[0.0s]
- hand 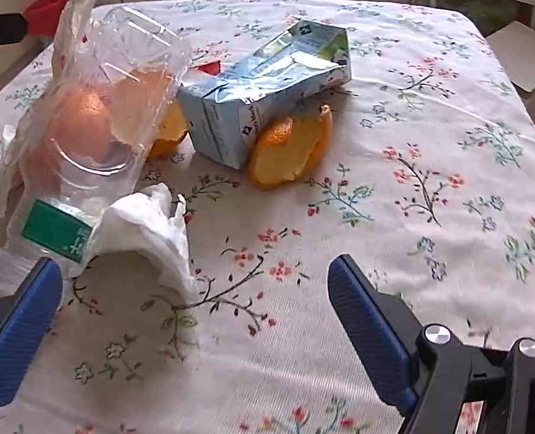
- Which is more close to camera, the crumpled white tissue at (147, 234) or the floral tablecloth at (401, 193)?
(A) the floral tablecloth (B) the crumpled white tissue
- B
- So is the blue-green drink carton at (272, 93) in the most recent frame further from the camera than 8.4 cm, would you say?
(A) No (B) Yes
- B
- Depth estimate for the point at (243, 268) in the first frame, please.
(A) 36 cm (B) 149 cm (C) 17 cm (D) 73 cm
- C
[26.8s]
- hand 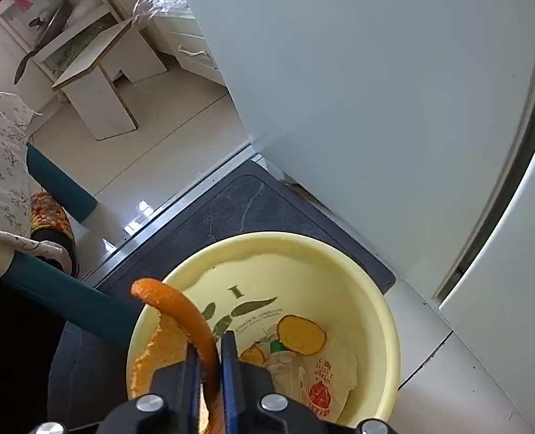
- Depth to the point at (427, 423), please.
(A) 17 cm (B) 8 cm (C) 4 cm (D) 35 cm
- D
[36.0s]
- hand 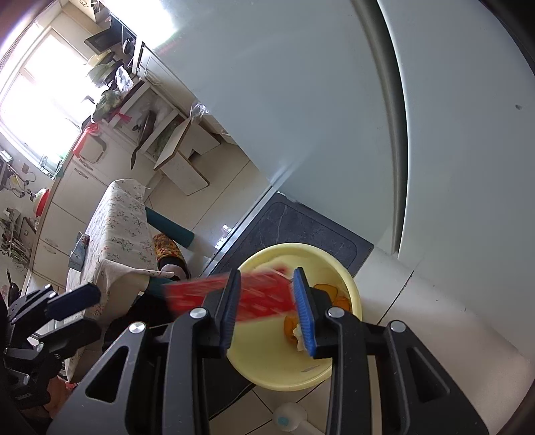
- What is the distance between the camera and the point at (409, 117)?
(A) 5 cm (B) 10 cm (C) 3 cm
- B
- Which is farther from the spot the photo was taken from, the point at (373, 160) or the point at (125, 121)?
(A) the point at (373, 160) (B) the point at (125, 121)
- B
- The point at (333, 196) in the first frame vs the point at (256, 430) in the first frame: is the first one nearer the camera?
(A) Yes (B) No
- B
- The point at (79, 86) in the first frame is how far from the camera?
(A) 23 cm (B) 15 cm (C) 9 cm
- B
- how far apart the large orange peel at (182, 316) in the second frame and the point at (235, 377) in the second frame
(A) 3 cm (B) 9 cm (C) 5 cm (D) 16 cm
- A
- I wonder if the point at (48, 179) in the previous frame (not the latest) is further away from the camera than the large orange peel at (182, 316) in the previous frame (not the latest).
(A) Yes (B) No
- A
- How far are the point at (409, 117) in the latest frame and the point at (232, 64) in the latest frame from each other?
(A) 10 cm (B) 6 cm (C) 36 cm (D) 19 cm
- D
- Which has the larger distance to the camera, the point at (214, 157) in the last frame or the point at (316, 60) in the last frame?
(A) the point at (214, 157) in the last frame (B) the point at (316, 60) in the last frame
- A
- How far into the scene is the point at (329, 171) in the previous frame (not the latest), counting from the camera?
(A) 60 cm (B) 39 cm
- B
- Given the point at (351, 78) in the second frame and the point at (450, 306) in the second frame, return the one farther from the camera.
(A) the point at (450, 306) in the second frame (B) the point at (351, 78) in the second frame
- A
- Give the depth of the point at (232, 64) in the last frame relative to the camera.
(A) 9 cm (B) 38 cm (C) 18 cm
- C
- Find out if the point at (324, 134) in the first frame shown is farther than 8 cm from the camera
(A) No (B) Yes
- B
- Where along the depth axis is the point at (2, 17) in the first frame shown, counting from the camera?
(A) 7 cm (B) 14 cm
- B
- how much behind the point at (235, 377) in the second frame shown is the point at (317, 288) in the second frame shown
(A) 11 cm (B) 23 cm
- B
